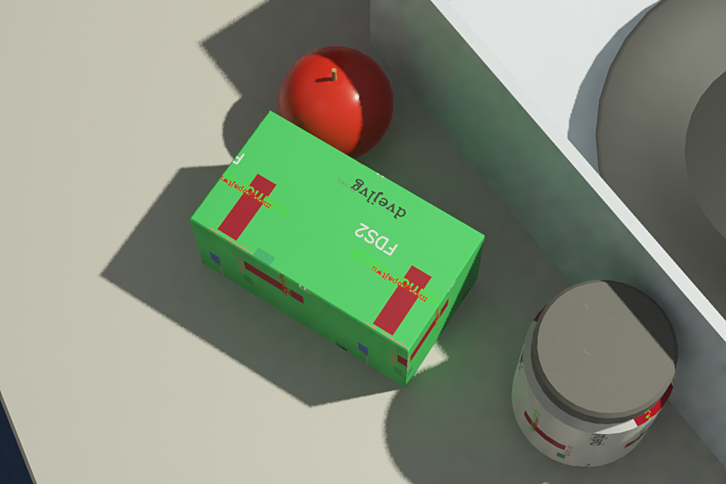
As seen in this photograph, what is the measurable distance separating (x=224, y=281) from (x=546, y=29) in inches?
9.46

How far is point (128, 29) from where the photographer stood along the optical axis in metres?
0.895

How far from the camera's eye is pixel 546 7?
894mm

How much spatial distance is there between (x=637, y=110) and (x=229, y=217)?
0.796 ft

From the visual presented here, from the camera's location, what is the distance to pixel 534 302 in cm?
83.0

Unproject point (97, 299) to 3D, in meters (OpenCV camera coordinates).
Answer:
(-0.145, 0.031, 0.833)

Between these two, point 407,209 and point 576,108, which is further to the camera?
point 576,108

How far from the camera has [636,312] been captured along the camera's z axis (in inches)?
28.65

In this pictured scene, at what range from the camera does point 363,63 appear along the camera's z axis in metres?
0.824

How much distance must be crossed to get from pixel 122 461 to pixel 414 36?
10.78 inches

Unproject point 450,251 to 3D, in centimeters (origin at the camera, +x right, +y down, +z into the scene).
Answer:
(4.4, 0.5, 77.1)

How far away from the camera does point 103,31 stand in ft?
2.934

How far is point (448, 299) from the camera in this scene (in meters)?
0.778

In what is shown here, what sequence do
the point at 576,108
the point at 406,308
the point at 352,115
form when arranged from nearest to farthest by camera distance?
the point at 406,308, the point at 352,115, the point at 576,108

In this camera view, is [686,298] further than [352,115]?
No

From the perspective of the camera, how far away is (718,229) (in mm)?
838

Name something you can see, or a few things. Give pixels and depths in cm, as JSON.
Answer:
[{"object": "jar", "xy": [594, 373], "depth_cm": 71.7}]

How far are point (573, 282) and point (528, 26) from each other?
0.527 ft
